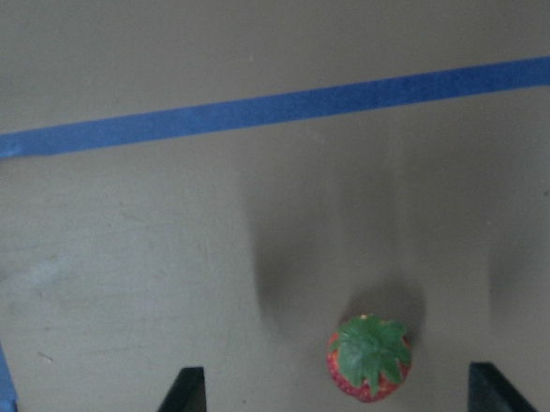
In the gripper frame, how far must I translate up or down so I'm aligned with the small red strawberry at x=369, y=357 in millimetres? A rough figure will do.
8 mm up.
State the lateral offset of the small red strawberry at x=369, y=357 with respect to the gripper tips. Report lengths in millimetres. A rough figure will do.
12 mm right.
I'd like the distance from the camera to the small red strawberry at x=369, y=357.
(A) 156 mm (B) 290 mm (C) 46 mm (D) 84 mm
(A) 156 mm
